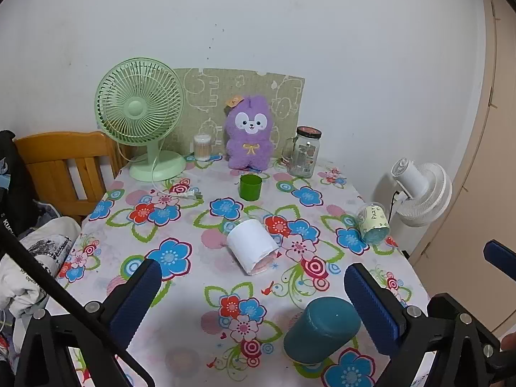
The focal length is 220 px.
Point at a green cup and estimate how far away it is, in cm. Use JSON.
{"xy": [250, 183], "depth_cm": 53.3}
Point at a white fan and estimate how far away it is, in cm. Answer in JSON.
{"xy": [427, 185], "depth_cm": 65.4}
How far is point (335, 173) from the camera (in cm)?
69.3
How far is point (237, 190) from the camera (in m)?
0.551
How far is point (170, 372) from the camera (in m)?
0.198
